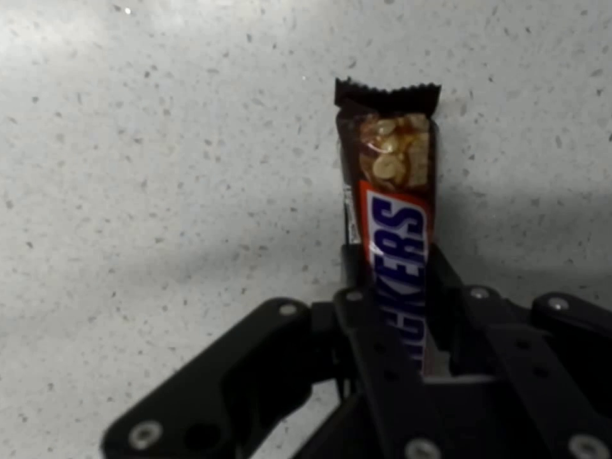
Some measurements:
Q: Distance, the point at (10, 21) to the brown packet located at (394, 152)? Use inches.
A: approx 5.6 inches
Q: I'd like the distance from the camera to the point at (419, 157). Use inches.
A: Roughly 5.5 inches from the viewpoint.
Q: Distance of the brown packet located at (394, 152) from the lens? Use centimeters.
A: About 14.0 centimeters.
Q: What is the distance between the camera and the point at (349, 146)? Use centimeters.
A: Close to 14.6 centimeters.
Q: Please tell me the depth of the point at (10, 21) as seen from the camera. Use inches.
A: It's about 6.4 inches away.
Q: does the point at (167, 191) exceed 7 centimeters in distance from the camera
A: yes
